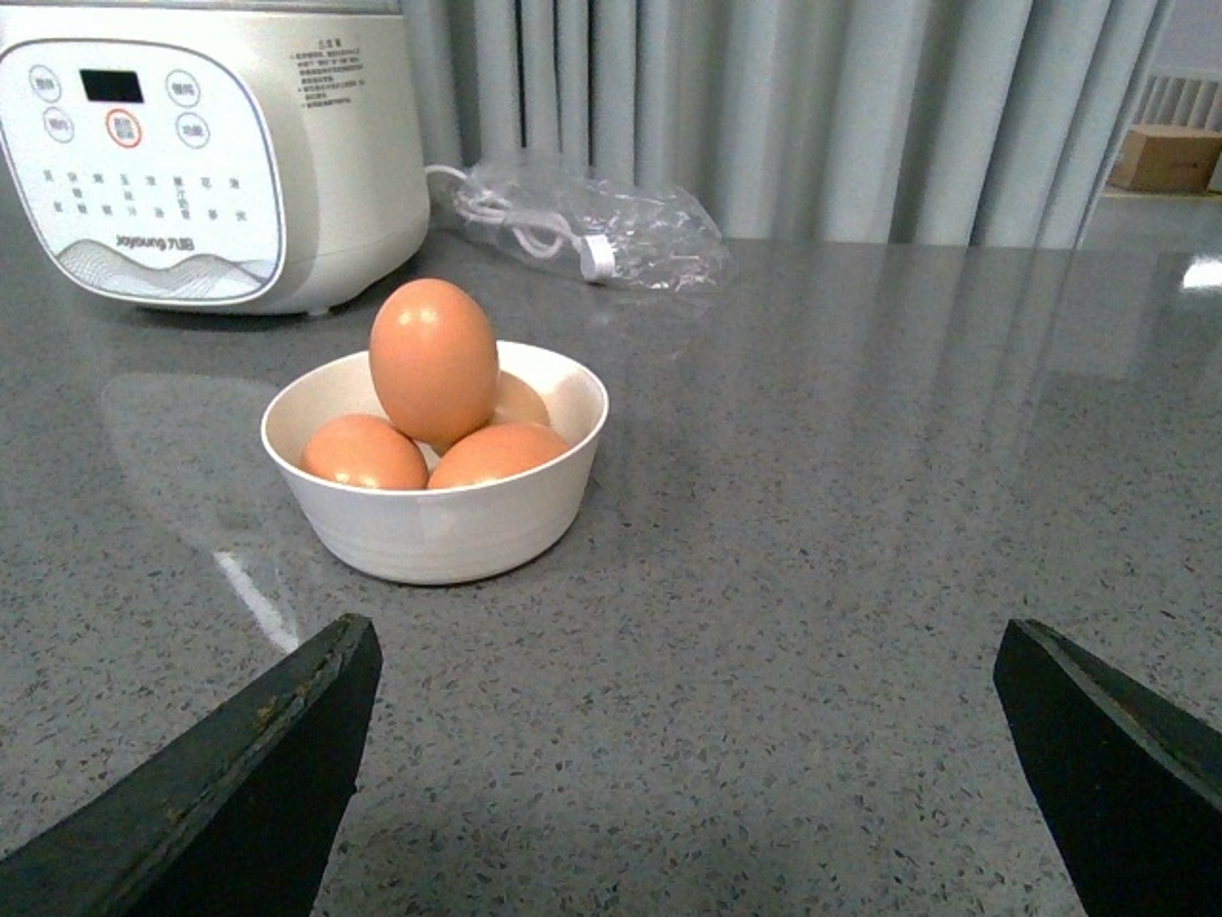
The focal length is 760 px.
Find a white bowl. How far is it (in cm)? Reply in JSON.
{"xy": [464, 533], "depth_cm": 23.5}
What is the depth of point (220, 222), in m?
0.398
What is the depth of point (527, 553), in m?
0.256
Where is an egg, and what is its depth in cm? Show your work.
Pixel: (358, 449)
Endpoints: (311, 440), (425, 463)
Size in the image = sqrt((425 - 311)^2 + (463 - 440)^2) = 116 px
Physical size ≈ 3.9 cm
Distance from the camera = focal length * physical size / size in the image = 760 * 3.9 / 116 = 25.6 cm
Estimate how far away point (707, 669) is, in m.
0.227
